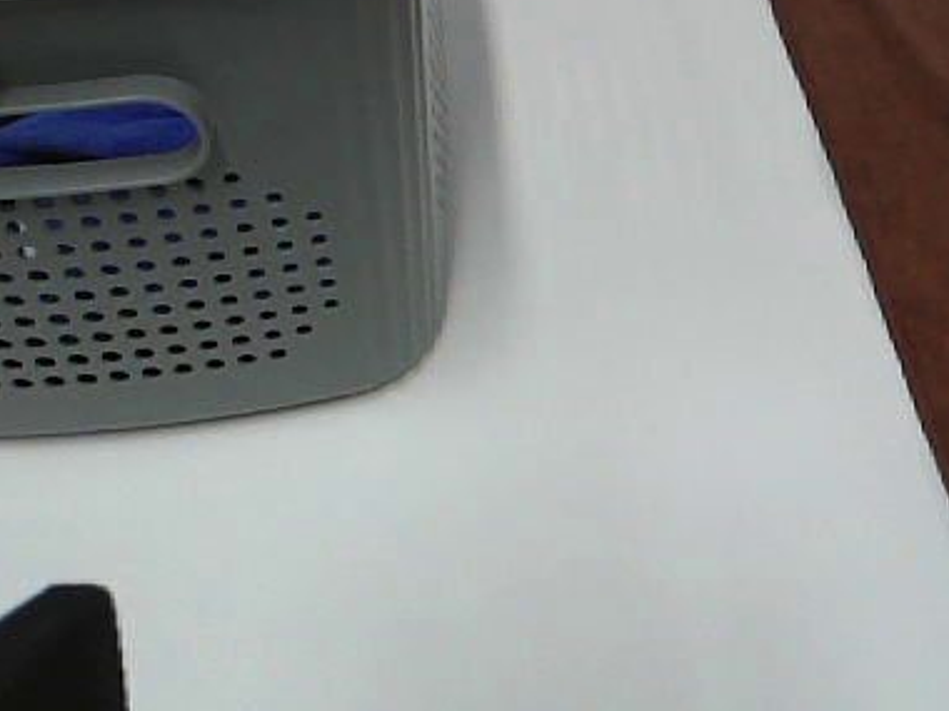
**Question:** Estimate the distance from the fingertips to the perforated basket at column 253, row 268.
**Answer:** approx. 0.284m

